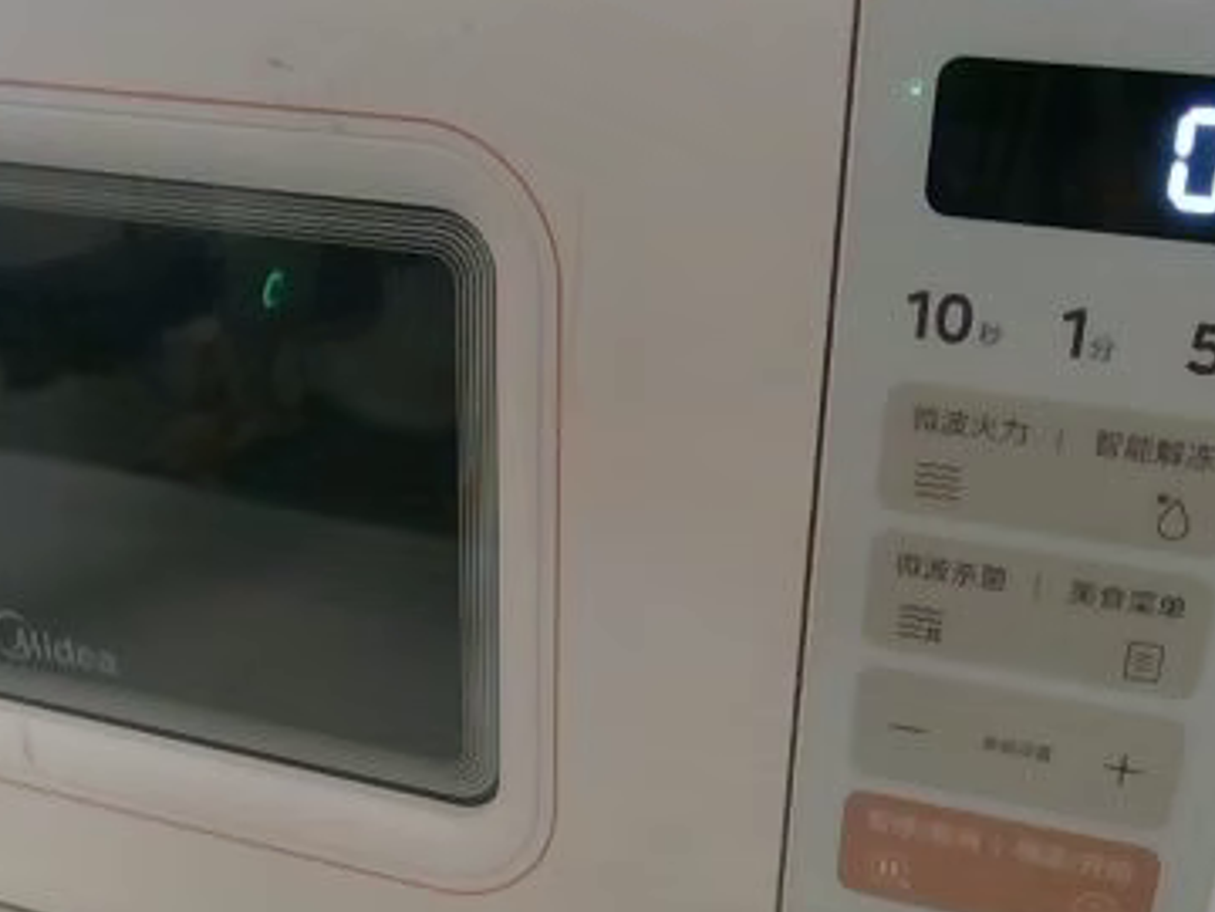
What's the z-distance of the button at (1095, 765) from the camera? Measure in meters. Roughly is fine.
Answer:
0.24 m.
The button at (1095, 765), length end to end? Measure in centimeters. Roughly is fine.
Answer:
6 cm.
